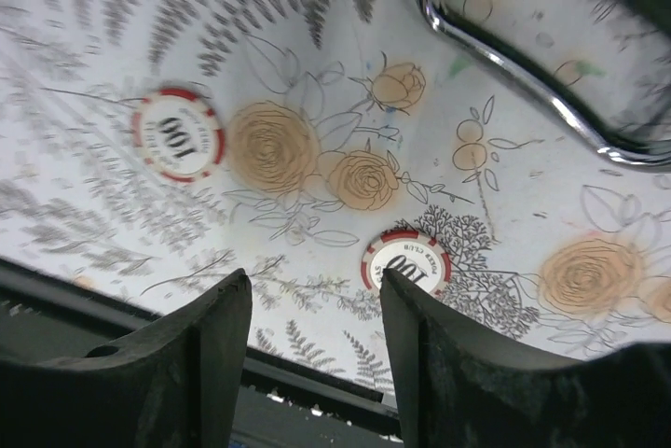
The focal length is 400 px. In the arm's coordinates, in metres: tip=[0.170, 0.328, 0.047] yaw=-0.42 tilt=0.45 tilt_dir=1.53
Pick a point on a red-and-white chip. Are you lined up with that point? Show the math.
Red-and-white chip: pixel (178, 133)
Going straight down, the gripper lands at: (331, 232)
Error right in the picture ~ -0.064 m
Error up in the picture ~ 0.044 m
Picture right, in the arm's axes = (cos(yaw), sin(yaw)) = (cos(-0.42), sin(-0.42)) = (0.913, -0.408)
Picture up, in the arm's axes = (-sin(yaw), cos(yaw)) = (0.408, 0.913)
Move = error right * picture right + error up * picture up = -0.064 * (0.913, -0.408) + 0.044 * (0.408, 0.913) = (-0.040, 0.066) m
New position = tip + move = (0.170, 0.328) + (-0.040, 0.066) = (0.130, 0.394) m
Distance to move = sqrt((-0.040)**2 + 0.066**2) = 0.077 m
Lined up (within 0.02 m)? 0.077 >= 0.02, so no
